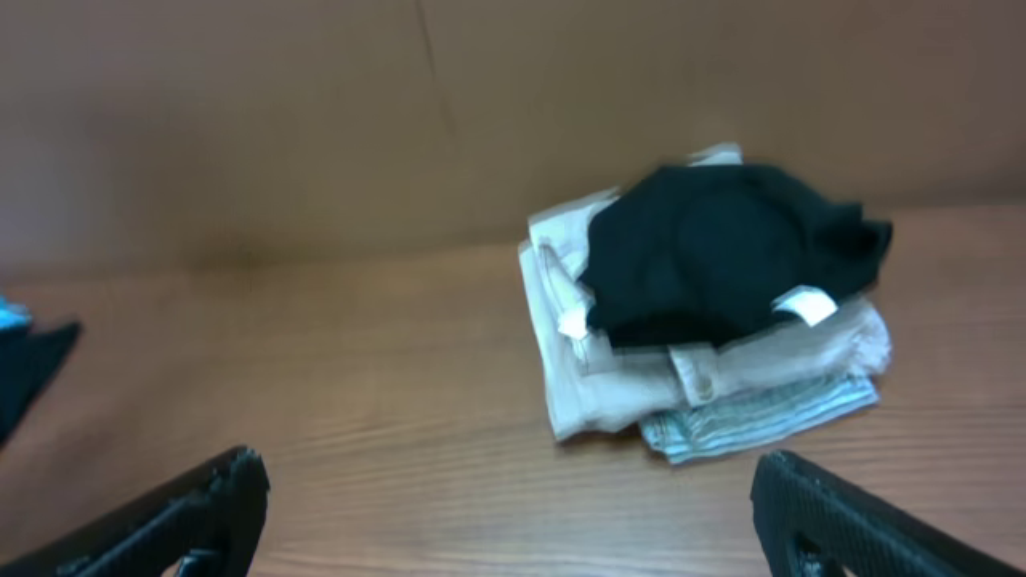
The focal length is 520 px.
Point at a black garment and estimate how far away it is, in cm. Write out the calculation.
Position in the image: (722, 234)
Edge pixels: (590, 257), (883, 252)
Span in pixels = sqrt((883 - 590)^2 + (257 - 252)^2) = 293 px
True span ≈ 22.0 cm
Depth = focal length * true span / span in pixels = 520 * 22.0 / 293 = 39.0 cm
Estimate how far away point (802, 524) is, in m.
0.080
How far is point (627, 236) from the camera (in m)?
0.436
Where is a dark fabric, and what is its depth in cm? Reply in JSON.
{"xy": [34, 351], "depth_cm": 64.1}
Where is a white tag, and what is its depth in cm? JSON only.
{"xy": [803, 302], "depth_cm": 37.1}
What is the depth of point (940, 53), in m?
0.485
